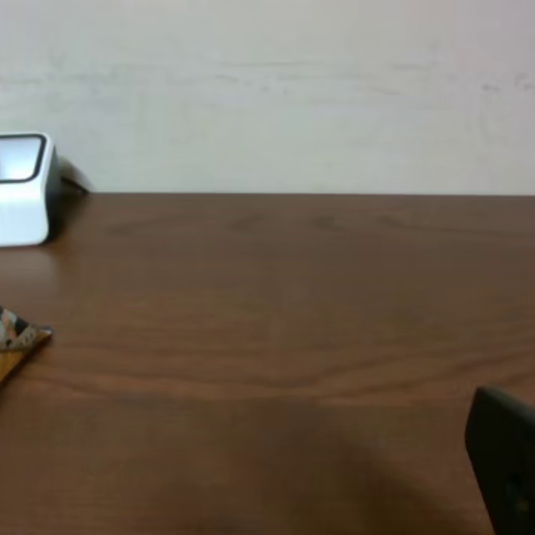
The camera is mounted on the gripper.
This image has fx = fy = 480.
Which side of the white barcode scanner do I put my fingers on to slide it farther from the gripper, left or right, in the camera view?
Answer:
right
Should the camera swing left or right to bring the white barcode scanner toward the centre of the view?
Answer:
left
